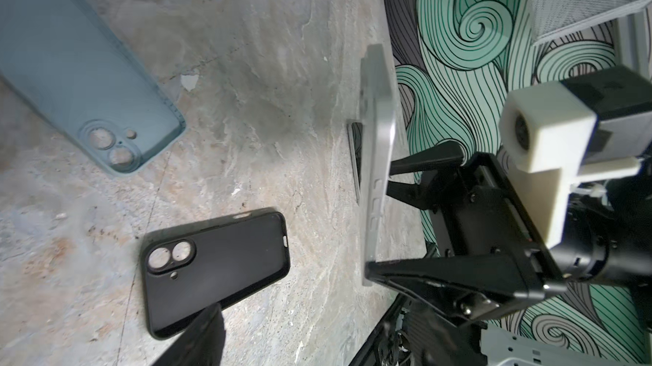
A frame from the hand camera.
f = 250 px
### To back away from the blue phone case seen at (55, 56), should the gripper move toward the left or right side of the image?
Right.

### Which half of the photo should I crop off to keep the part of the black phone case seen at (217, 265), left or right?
Right.

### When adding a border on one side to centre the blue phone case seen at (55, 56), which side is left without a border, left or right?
Right.

